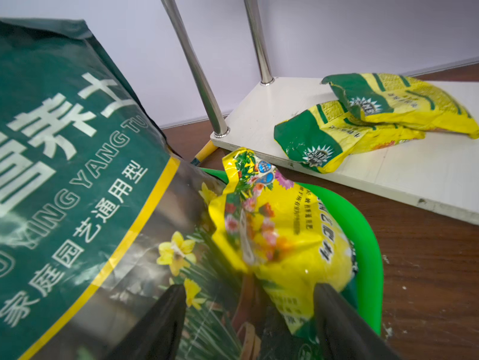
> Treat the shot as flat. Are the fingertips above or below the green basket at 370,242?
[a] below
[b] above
a
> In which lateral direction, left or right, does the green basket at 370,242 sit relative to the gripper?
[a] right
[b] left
a
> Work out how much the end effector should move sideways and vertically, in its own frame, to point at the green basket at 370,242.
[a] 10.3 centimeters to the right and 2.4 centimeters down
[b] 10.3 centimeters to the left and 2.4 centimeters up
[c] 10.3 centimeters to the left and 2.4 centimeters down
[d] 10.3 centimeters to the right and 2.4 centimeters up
a
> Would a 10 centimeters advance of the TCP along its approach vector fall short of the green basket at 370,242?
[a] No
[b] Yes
a
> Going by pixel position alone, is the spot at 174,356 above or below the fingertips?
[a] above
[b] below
b
